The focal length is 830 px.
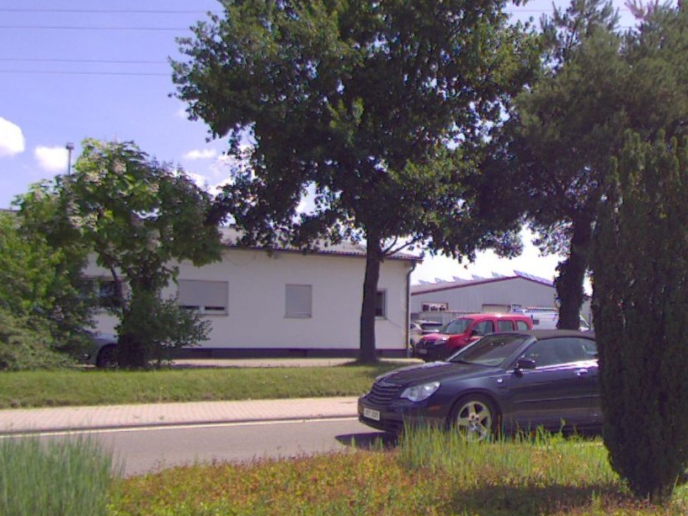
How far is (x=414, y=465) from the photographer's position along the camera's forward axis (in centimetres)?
697

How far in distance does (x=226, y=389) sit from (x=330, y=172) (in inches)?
284

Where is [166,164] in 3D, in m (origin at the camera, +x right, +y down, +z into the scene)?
(-4.04, -2.05, 19.93)

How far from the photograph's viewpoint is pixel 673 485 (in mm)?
6738

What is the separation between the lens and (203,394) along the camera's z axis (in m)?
15.0

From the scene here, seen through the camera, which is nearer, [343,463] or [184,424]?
[343,463]

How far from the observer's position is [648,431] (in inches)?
234

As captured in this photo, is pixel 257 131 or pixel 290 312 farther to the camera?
pixel 290 312

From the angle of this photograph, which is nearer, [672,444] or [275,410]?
[672,444]

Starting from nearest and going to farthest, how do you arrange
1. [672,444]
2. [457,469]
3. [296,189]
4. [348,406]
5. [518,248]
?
[672,444]
[457,469]
[348,406]
[518,248]
[296,189]

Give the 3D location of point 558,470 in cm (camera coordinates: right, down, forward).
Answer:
(191, 182, 713)

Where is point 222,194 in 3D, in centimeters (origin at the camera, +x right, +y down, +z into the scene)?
(-307, -155, 2206)

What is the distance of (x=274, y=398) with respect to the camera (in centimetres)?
1460

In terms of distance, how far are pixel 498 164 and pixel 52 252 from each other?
1092cm

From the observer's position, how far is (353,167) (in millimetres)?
21686

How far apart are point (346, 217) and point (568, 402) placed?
11970 millimetres

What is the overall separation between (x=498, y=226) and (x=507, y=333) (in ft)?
25.0

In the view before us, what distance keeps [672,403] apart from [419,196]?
51.5ft

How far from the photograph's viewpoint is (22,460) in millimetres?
5688

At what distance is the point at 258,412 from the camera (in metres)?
12.6

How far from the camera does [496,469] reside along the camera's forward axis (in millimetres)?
6900

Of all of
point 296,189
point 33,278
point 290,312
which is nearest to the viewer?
point 33,278

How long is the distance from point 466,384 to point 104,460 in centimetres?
605
